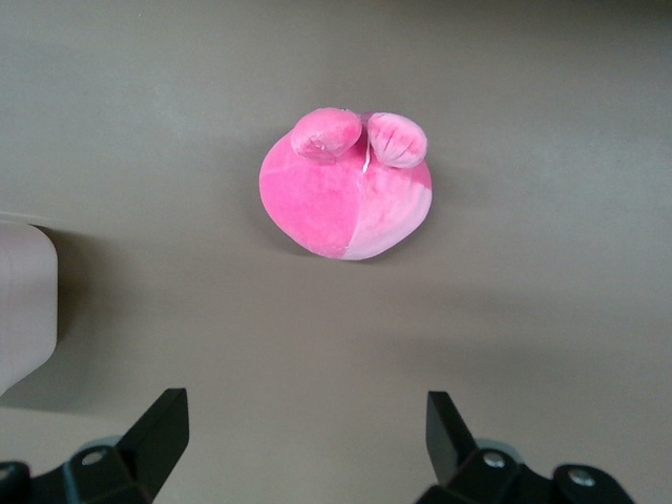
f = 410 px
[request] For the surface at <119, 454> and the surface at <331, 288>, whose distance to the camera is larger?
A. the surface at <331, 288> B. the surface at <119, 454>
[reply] A
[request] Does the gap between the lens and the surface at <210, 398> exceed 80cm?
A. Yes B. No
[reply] B
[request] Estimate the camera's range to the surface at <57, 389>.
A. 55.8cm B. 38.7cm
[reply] A
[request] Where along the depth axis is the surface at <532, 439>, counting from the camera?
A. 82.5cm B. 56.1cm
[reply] B
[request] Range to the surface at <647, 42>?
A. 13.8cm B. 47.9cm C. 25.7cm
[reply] B
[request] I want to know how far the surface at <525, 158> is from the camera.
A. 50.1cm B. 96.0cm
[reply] A
